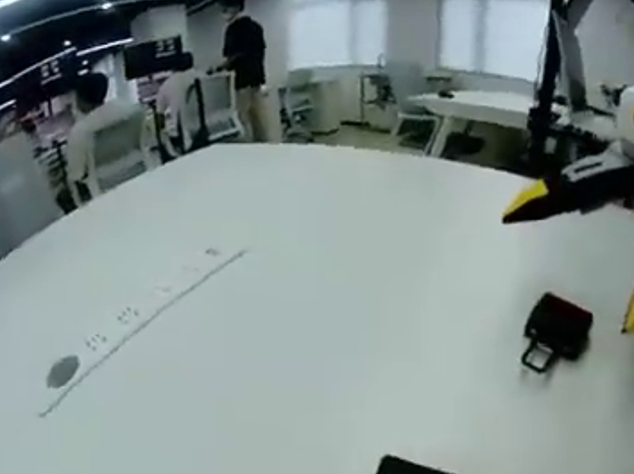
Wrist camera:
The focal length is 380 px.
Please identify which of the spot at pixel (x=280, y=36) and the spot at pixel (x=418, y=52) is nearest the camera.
spot at pixel (x=418, y=52)

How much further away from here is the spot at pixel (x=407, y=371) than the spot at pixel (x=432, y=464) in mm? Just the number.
69

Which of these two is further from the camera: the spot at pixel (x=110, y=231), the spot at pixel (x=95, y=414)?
spot at pixel (x=110, y=231)

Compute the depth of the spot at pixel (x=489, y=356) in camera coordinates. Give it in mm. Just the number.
250

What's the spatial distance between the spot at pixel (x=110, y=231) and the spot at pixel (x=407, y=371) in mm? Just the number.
538

